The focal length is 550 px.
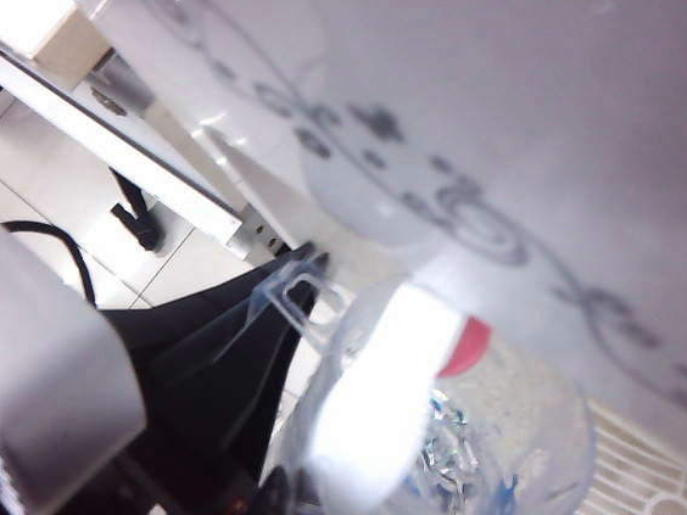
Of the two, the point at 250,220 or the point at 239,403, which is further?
the point at 250,220

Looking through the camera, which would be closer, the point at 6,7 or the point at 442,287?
the point at 442,287

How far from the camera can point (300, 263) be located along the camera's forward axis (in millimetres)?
177

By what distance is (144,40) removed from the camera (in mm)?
87

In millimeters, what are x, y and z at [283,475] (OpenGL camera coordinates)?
(-10, -37, -93)

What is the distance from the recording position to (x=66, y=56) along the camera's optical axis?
0.237 m

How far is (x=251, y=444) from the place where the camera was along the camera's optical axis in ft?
0.518

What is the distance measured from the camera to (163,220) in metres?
1.159

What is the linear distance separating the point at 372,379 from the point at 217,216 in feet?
1.102

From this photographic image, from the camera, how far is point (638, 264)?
0.047m

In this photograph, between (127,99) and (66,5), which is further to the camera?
(127,99)

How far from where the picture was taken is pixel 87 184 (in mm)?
1253

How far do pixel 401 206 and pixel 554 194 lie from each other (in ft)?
0.095

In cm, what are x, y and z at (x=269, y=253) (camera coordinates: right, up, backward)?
(-6.6, 0.3, -49.4)

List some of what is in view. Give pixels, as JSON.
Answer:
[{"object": "red collar", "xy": [463, 348]}, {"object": "mug", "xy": [489, 457]}]

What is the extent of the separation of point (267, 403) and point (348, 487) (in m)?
0.074

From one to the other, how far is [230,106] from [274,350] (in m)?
0.096

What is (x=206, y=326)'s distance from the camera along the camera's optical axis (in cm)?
16.3
